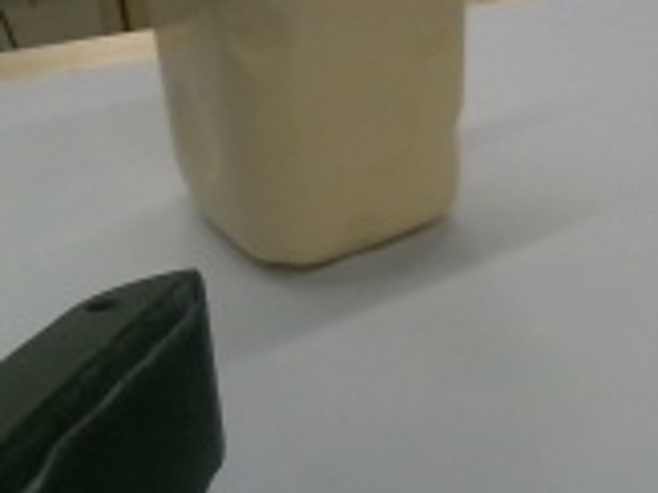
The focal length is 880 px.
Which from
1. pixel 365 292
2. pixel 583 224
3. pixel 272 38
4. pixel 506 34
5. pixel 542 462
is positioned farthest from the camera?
pixel 506 34

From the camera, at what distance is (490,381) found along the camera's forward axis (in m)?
0.249

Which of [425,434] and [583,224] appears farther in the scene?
[583,224]

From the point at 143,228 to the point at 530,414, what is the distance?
0.158 metres

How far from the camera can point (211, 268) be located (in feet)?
0.995

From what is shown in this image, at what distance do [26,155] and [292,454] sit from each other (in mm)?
198

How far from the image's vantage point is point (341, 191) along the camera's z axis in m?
0.282

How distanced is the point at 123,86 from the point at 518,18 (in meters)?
0.219

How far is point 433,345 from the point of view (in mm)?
265

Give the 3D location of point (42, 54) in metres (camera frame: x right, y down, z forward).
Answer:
(-0.151, -0.105, 0.525)

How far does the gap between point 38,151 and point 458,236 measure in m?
0.174

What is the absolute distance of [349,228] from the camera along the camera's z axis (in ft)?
0.957

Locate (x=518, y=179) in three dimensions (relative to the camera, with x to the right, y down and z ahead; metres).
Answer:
(0.076, -0.027, 0.343)

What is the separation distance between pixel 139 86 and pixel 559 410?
0.269 metres

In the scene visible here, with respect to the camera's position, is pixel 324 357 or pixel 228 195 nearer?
pixel 324 357

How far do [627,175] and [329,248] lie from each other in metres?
0.134

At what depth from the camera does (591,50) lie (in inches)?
17.88

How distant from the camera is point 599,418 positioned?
0.763 feet

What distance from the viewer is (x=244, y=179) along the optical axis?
279 millimetres

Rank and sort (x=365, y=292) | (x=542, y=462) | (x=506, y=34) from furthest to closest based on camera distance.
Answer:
(x=506, y=34) > (x=365, y=292) > (x=542, y=462)

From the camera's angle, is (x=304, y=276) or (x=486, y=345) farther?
(x=304, y=276)

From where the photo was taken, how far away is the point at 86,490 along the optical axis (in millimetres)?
74

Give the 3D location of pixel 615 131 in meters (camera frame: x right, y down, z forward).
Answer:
(0.127, -0.052, 0.376)
